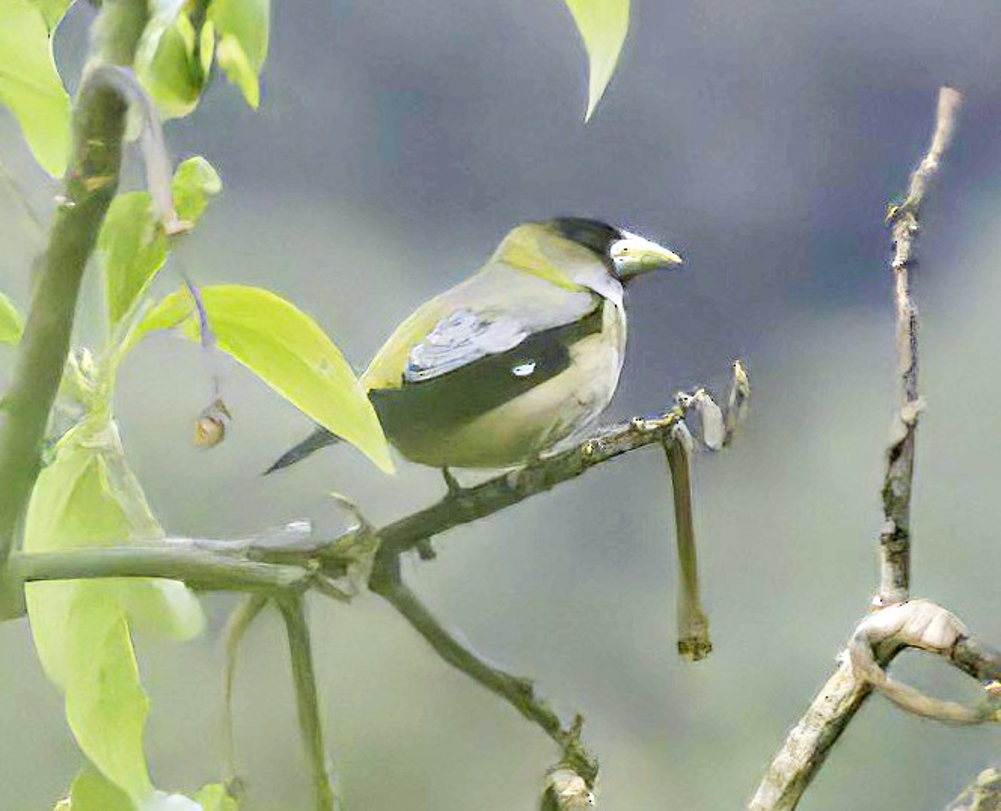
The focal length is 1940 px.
the thin branch seen at (909,364) long side (centimeters) = 19.8
the perched bird seen at (510,350) measured width (centimeters) = 7.0
camera range to the thin branch seen at (909,364) (centimeters) = 74.5
3D dist the perched bird seen at (510,350) to the thin branch seen at (909,364) (centimeters) = 15.5
